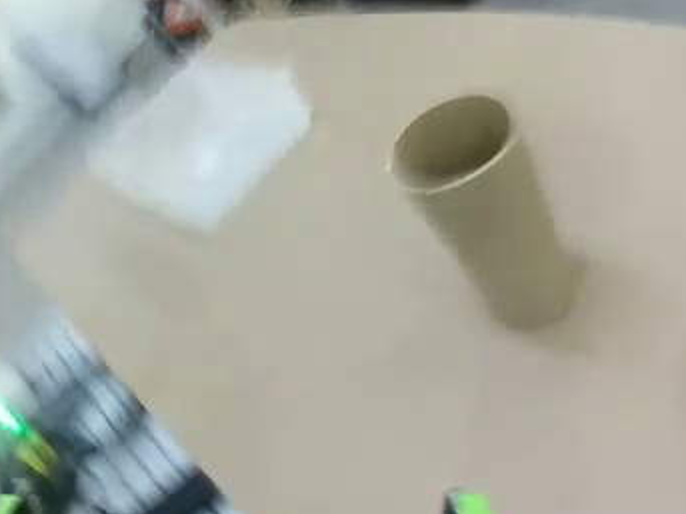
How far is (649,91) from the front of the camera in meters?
0.602

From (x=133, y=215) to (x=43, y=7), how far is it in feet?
12.049

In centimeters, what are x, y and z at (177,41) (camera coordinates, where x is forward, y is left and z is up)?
(374.5, 87.1, 117.7)

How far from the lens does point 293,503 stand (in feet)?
1.692

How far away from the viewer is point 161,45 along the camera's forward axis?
4.059m

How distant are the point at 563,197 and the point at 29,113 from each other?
413.3 centimetres

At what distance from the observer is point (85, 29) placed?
413.9cm

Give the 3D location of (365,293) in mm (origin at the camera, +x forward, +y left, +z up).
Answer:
(627, -19, -31)

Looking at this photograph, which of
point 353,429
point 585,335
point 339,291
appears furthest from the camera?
point 339,291

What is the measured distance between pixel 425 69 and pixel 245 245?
284mm

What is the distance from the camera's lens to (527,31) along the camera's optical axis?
75.4 centimetres

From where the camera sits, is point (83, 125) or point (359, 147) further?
point (83, 125)

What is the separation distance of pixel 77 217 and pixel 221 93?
0.963 feet

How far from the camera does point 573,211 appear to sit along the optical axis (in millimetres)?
566

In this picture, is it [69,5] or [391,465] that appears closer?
[391,465]

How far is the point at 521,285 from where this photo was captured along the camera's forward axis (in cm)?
47.9

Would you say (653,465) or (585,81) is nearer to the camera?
(653,465)

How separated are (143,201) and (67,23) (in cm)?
363.9

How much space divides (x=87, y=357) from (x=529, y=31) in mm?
760

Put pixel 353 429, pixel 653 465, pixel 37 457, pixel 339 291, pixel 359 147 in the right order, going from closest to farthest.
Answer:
pixel 653 465 < pixel 353 429 < pixel 339 291 < pixel 359 147 < pixel 37 457

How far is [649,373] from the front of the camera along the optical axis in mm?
445

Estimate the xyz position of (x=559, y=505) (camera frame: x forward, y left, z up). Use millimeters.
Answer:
(419, -137, -149)

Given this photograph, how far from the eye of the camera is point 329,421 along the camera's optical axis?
552 millimetres
